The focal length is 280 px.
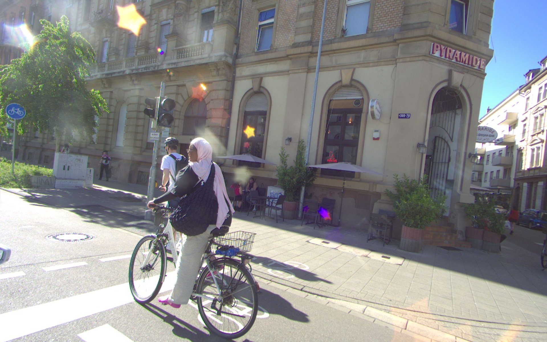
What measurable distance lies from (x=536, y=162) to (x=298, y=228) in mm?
33747

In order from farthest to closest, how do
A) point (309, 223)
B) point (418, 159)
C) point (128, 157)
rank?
point (128, 157), point (309, 223), point (418, 159)

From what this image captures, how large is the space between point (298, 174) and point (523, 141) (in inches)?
1459

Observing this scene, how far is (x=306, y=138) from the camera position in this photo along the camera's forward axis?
11.0 m

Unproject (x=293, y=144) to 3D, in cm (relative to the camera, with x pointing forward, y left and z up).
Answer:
(1113, -76, 130)

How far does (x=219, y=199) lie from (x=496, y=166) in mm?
50611

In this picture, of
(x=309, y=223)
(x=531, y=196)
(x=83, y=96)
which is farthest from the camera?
(x=531, y=196)

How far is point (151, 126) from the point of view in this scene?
55.0 feet

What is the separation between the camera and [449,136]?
994cm

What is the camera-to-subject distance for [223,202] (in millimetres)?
2711

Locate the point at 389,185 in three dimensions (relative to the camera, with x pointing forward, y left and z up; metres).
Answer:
(9.03, -3.70, -0.22)

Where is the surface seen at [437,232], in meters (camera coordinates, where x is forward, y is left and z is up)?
(9.31, -5.40, -1.70)

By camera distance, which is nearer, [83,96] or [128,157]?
[83,96]

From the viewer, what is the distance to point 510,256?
8666mm

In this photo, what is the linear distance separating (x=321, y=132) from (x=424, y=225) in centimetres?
485

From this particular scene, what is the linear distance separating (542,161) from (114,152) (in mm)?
38504

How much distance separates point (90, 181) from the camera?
13.0 metres

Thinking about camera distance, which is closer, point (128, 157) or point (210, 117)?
point (210, 117)

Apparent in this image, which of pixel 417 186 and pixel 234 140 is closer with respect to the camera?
pixel 417 186

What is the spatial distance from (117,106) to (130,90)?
1878mm

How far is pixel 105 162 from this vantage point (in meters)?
16.3

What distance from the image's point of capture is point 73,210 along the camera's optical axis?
7972mm

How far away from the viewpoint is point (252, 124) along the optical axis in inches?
548
